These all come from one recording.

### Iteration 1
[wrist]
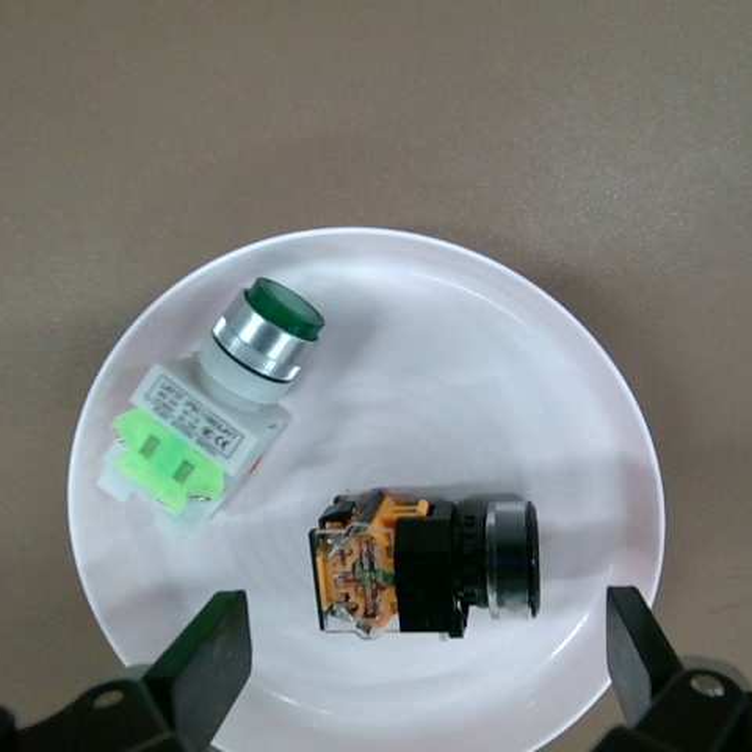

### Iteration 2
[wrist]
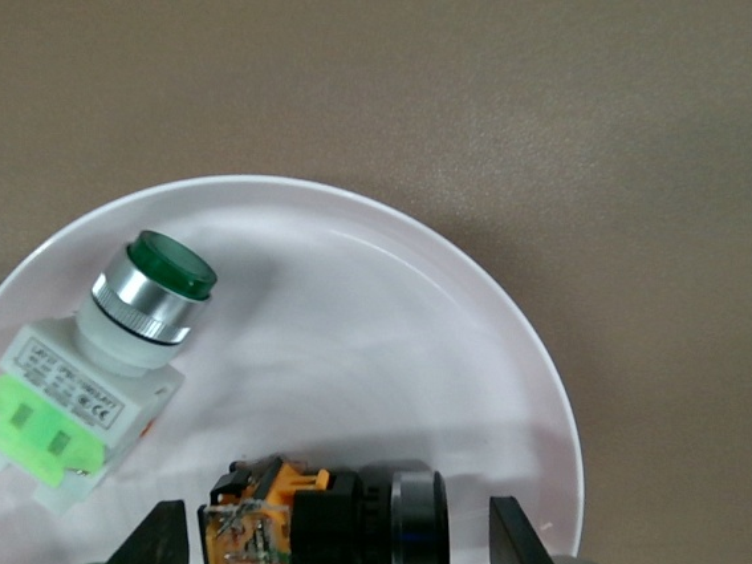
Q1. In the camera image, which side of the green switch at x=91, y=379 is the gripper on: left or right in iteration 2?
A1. Right

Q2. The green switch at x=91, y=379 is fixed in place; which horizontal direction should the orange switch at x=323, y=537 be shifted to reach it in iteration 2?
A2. Left

